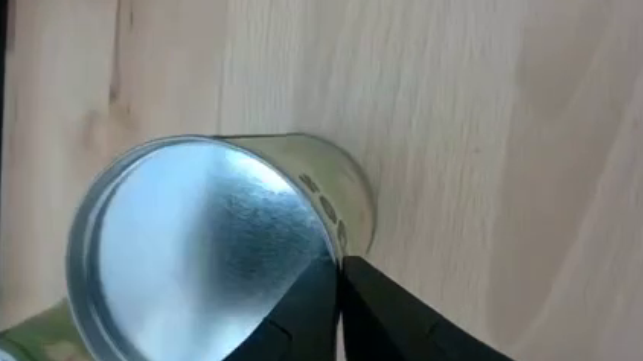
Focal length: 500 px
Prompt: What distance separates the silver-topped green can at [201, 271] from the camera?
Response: About 12.6 centimetres.

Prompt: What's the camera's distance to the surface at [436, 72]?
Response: About 19.2 centimetres.

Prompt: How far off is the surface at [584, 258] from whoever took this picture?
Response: About 19.0 centimetres.

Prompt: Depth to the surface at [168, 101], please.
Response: About 36.3 centimetres.

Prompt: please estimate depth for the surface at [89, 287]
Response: About 12.7 centimetres.

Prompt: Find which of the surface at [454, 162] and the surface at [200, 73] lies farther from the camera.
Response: The surface at [200, 73].

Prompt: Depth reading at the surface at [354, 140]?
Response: About 19.8 centimetres.

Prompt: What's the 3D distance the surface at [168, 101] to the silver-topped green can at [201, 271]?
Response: About 26.5 centimetres.

